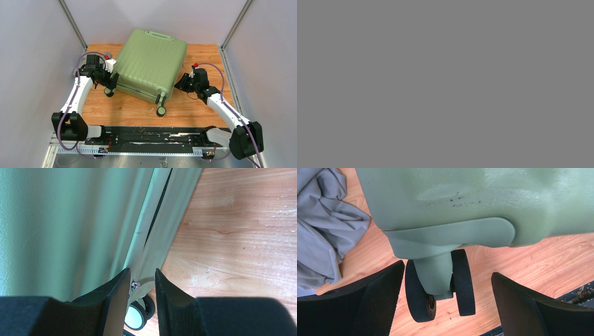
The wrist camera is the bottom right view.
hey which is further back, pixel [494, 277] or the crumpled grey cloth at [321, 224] My answer is the crumpled grey cloth at [321, 224].
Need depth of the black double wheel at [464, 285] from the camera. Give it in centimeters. It's about 12.3 centimeters away.
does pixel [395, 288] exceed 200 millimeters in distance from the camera no
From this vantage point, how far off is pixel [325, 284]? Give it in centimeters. Its depth is about 31.2 centimeters.
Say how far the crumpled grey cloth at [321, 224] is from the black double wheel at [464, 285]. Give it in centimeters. It comes to 25.0 centimeters.
